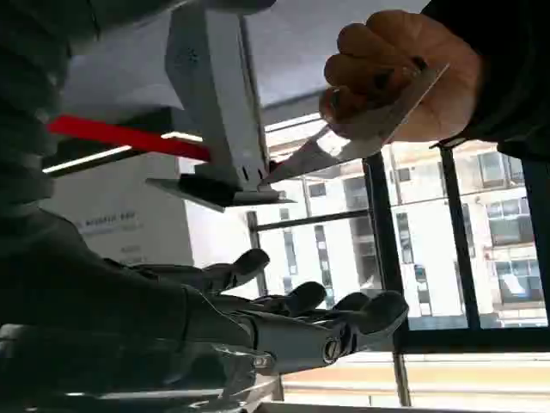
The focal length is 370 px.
Input: depth check: the surface at (x=314, y=382) vs the surface at (x=524, y=187), which is farther
Output: The surface at (x=314, y=382) is more distant.
Input: What's the camera's distance to the surface at (x=378, y=362), in m?
Output: Roughly 3.41m from the viewpoint.
Input: Estimate depth: the surface at (x=136, y=55). [m]
Output: The depth is 2.24m.
Input: Tell me how far into the scene the surface at (x=280, y=272) sits, measured from the camera. [m]
Output: It's 3.83m away.
Input: In the actual world, the surface at (x=524, y=187) is how far from the surface at (x=378, y=362), in m?
Output: It comes to 2.01m.
Input: Please tell me the depth of the surface at (x=386, y=251) as seen from the camera. [m]
Output: Around 3.25m.
Input: How far back from the lens is the surface at (x=448, y=395), in m?
Output: Roughly 3.13m from the viewpoint.
